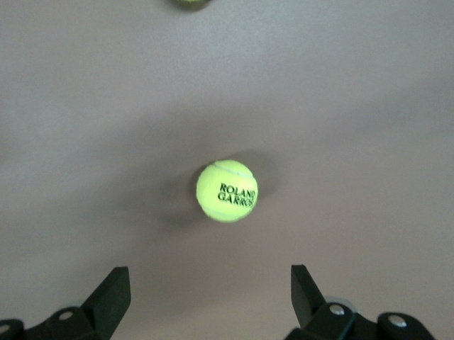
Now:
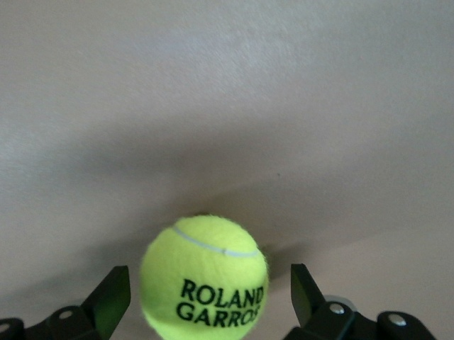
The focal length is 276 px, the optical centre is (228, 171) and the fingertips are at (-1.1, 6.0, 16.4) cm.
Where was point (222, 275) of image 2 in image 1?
[237, 182]
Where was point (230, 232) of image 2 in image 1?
[240, 166]
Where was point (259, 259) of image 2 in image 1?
[253, 180]
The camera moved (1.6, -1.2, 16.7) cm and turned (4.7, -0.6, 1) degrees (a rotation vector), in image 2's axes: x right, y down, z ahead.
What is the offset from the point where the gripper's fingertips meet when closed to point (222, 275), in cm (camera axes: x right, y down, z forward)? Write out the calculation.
Match in image 1: (237, 182)
Lens distortion: small
Corrected for the turn = (237, 182) rotated by (-4.7, 0.6, -1) degrees = (240, 205)
Shift in y = 205 - 275 = -70 px
Pixels from centre = 205 - 171 = 34 px
Depth = (focal length · move down - pixels from centre · move ahead) / shift = (276 · (-1.2) - 34 · 16.7) / (-70) = (-331.2 - 567.8) / (-70) = -899 / (-70) = 12.8 cm
Right of the camera = (x - centre x) · depth / focal length = (222 - 228) · 12.8 / 276 = -0.3 cm
Down from the camera = (y - centre y) · depth / focal length = (275 - 171) · 12.8 / 276 = 4.8 cm
From the fingertips = (right, down, depth) - fingertips = (-0.3, 4.8, 12.8) - (-1.1, 6.0, 16.4) = (0.8, -1.2, -3.6) cm
Between the fingers? maybe
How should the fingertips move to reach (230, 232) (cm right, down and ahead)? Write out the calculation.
Match in image 1: (240, 166)
Lens distortion: small
Corrected for the turn = (240, 166) rotated by (-4.7, 0.6, -1) degrees = (243, 188)
Shift in y = 188 - 232 = -44 px
Pixels from centre = 188 - 171 = 17 px
Depth = (focal length · move down - pixels from centre · move ahead) / shift = (276 · (-1.2) - 17 · 16.7) / (-44) = (-331.2 - 283.9) / (-44) = -615.1 / (-44) = 14.0 cm
Right of the camera = (x - centre x) · depth / focal length = (230 - 228) · 14.0 / 276 = 0.1 cm
Down from the camera = (y - centre y) · depth / focal length = (232 - 171) · 14.0 / 276 = 3.1 cm
From the fingertips = (right, down, depth) - fingertips = (0.1, 3.1, 14.0) - (-1.1, 6.0, 16.4) = (1.2, -2.9, -2.4) cm
Between the fingers? no
